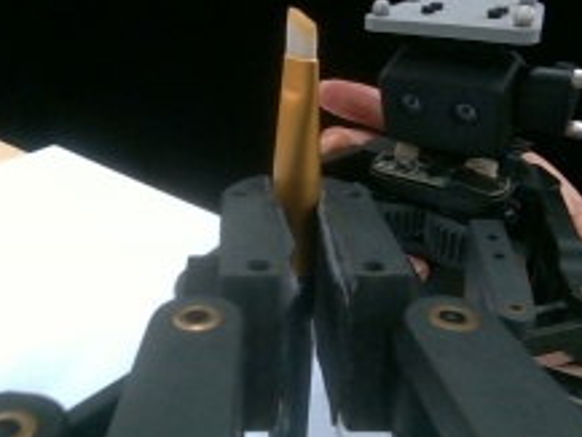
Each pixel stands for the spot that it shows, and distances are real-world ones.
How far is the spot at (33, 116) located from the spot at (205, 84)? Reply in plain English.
It's about 51.5 cm.

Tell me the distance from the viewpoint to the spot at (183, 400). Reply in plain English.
5.5 cm, roughly.

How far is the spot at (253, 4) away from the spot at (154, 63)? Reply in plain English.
Roughly 27.4 cm.

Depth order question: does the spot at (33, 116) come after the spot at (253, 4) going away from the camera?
Yep

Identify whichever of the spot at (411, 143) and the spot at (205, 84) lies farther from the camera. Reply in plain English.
The spot at (205, 84), it's more distant.

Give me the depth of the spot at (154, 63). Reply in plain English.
The spot at (154, 63) sits about 128.8 cm away.

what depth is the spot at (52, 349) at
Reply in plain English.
About 32.7 cm from the camera.

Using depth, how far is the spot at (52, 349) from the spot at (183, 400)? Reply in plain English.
Roughly 30.6 cm.

